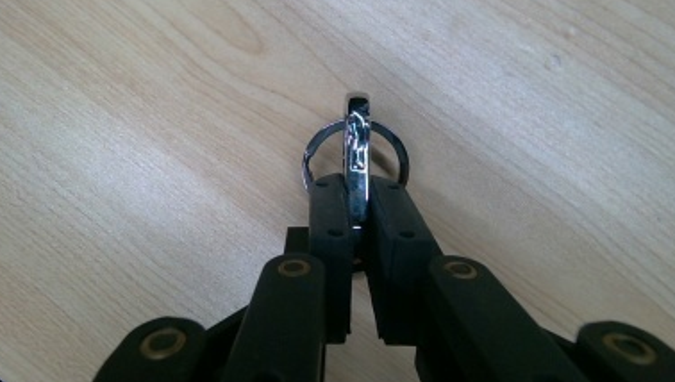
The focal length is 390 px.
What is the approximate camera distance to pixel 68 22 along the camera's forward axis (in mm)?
119

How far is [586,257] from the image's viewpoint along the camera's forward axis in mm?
115

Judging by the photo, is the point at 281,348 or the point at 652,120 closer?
the point at 281,348

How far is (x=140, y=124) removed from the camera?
11.8 cm

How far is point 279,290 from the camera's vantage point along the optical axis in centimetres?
6.6

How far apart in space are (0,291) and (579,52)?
7.56 inches

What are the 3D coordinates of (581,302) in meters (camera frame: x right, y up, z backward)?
(0.071, -0.033, -0.115)

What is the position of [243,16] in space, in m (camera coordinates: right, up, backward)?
(-0.029, 0.053, -0.118)

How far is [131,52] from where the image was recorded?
0.389 ft

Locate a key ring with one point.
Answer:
(393,141)

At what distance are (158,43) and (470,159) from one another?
10.2cm

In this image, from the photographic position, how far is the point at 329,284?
76 mm

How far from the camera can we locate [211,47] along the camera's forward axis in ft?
0.39

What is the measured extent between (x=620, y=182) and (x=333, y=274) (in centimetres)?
9.3

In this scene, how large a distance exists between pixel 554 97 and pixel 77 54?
0.480ft

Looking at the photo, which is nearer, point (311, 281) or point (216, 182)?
point (311, 281)

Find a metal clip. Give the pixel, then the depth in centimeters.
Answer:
[356,145], 9.2 centimeters

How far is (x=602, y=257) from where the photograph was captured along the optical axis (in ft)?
0.38

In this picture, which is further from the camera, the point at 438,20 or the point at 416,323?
the point at 438,20
